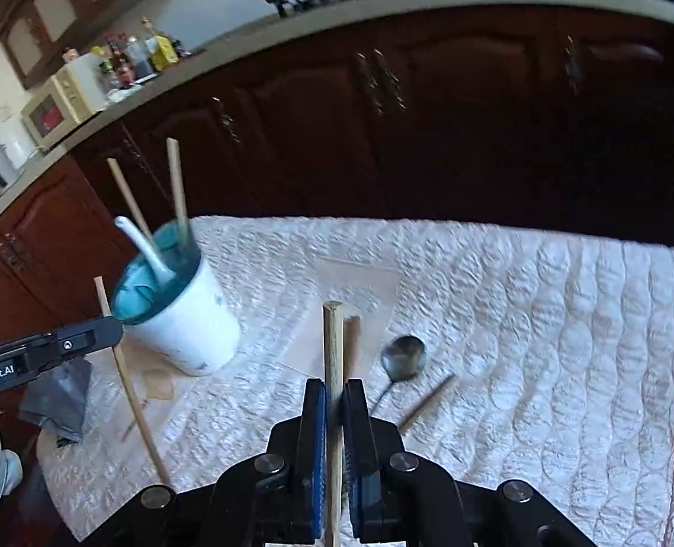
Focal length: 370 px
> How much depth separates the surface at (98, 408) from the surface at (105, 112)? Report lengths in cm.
About 53.9 centimetres
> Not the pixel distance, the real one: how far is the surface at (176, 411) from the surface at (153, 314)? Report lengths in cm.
About 12.2 centimetres
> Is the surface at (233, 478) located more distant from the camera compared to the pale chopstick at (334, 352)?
No
